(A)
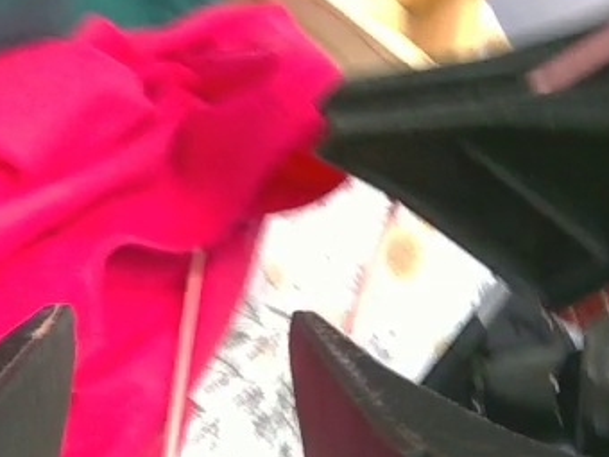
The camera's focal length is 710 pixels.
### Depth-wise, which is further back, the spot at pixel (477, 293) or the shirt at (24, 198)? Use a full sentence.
When the spot at pixel (477, 293) and the shirt at (24, 198) are compared by camera distance, the farther is the spot at pixel (477, 293).

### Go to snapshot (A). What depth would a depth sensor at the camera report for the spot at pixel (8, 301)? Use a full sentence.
The distance between the camera and the spot at pixel (8, 301) comes out to 20.4 centimeters.

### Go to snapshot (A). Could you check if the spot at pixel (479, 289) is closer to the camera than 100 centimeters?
Yes.

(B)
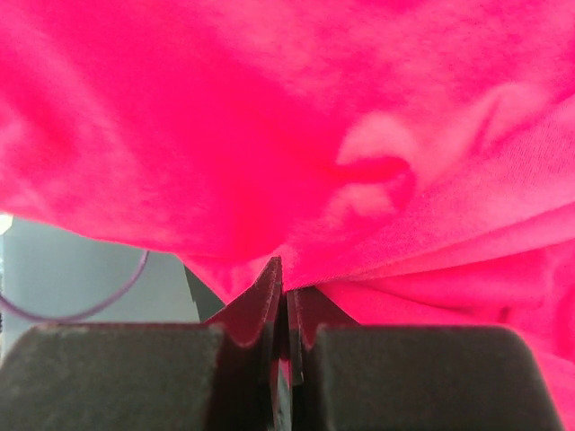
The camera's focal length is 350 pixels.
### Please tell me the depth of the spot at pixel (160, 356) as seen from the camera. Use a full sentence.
Seen from the camera, the spot at pixel (160, 356) lies at a depth of 3.2 centimeters.

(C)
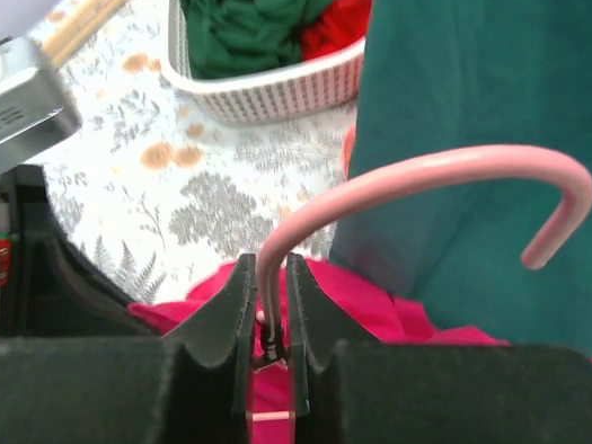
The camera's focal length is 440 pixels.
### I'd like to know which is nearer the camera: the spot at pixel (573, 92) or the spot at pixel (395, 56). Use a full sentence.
Looking at the spot at pixel (573, 92) and the spot at pixel (395, 56), what sits nearer the lens is the spot at pixel (395, 56).

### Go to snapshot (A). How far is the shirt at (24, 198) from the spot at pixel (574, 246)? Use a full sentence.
Going straight from the shirt at (24, 198) to the spot at pixel (574, 246) covers 16.1 centimeters.

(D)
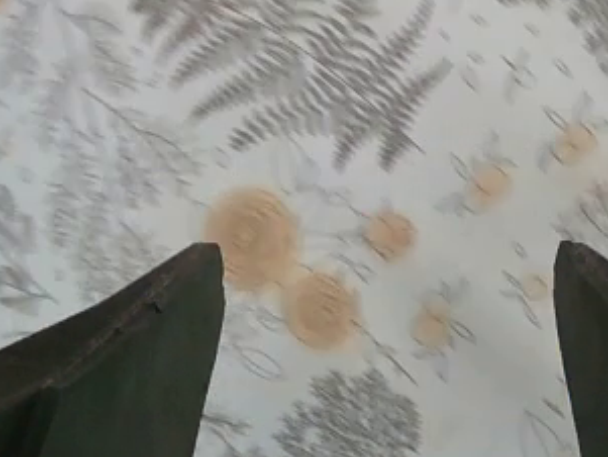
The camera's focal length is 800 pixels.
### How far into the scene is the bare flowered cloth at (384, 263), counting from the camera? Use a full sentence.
Relative to the camera, the bare flowered cloth at (384, 263) sits at a depth of 30.4 centimeters.

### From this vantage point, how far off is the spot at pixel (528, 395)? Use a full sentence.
The depth of the spot at pixel (528, 395) is 28.3 centimeters.

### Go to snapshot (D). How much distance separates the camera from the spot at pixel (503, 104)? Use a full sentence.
Relative to the camera, the spot at pixel (503, 104) sits at a depth of 29.6 centimeters.

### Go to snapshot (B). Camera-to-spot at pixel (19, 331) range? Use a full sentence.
From the lens, the spot at pixel (19, 331) is about 50.4 centimeters away.

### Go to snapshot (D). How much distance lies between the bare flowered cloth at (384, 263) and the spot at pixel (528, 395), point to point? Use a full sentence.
The bare flowered cloth at (384, 263) and the spot at pixel (528, 395) are 7.1 centimeters apart.

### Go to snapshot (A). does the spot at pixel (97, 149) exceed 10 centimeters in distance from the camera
Yes.

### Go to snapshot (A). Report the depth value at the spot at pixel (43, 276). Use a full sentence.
From the look of it, the spot at pixel (43, 276) is 21.4 centimeters from the camera.

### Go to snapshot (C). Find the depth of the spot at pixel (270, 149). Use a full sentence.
Seen from the camera, the spot at pixel (270, 149) lies at a depth of 48.6 centimeters.

